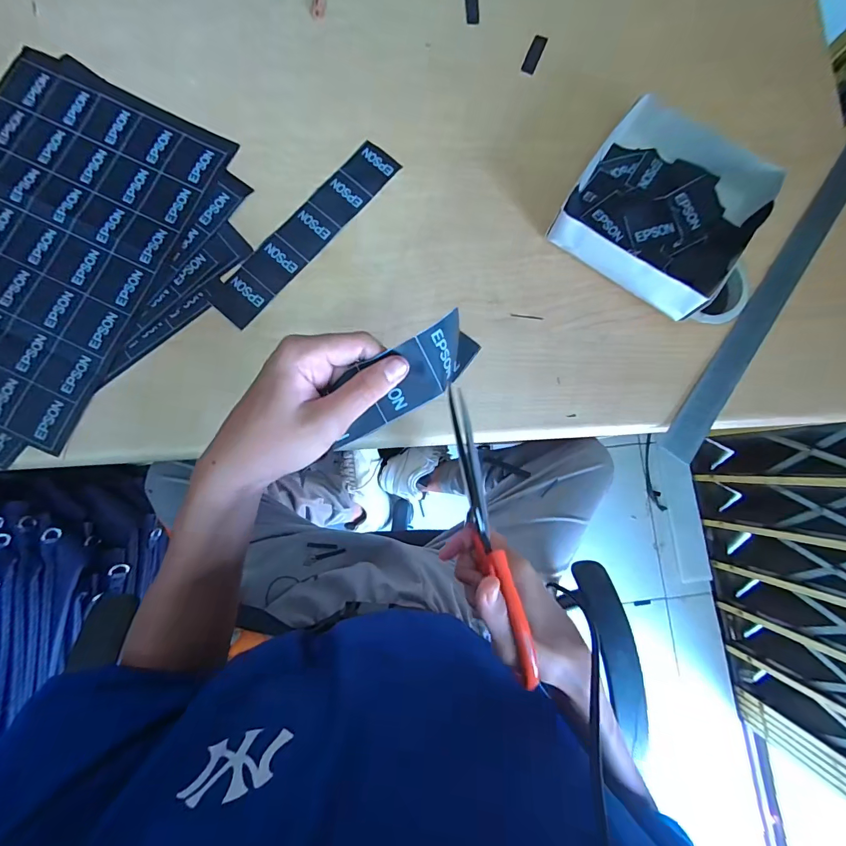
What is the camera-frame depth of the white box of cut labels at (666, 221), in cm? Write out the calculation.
Opposite edges: (712, 129), (615, 284)
Real size across the view ≈ 15.0 cm
Size in pixels = sqrt((712 - 615)^2 + (284 - 129)^2) = 183 px
Focal length ≈ 400 px
Depth = focal length * real size / size in pixels = 400 * 15.0 / 183 = 32.8 cm
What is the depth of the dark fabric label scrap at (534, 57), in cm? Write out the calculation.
Opposite edges: (542, 35), (525, 74)
Real size across the view ≈ 3.9 cm
Size in pixels = sqrt((542 - 525)^2 + (74 - 35)^2) = 43 px
Depth = focal length * real size / size in pixels = 400 * 3.9 / 43 = 36.3 cm
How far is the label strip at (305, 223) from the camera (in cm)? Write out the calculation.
Opposite edges: (385, 152), (224, 315)
Real size across the view ≈ 19.4 cm
Size in pixels = sqrt((385 - 224)^2 + (315 - 152)^2) = 229 px
Depth = focal length * real size / size in pixels = 400 * 19.4 / 229 = 33.9 cm
